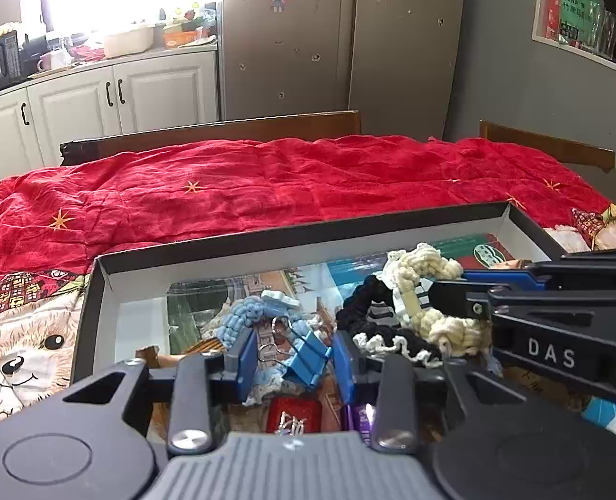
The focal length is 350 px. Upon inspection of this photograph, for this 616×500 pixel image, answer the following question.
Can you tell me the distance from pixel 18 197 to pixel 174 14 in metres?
1.495

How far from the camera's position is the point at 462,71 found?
1252 mm

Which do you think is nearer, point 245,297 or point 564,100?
point 245,297

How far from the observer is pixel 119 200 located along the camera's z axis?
0.962 ft

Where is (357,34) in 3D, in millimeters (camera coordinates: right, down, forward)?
(180, -755, 1063)

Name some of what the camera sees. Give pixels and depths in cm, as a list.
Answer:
- blue binder clip (306, 362): 14.9 cm
- red blanket (251, 189): 31.8 cm
- black-rimmed box (299, 237): 22.5 cm

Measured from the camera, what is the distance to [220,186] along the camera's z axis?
0.323m

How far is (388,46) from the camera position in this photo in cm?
111.0

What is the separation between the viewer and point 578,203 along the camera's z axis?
366mm

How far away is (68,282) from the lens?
0.714ft

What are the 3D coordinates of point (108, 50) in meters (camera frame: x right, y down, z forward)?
(-0.881, -0.899, 1.200)

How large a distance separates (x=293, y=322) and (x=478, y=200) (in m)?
0.264

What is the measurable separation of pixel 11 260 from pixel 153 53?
136.3 cm

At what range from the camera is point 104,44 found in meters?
1.183

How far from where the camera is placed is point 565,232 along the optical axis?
306mm

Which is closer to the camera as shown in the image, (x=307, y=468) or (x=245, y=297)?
(x=307, y=468)

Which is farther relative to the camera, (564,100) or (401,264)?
(564,100)

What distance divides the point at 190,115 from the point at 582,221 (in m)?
1.501
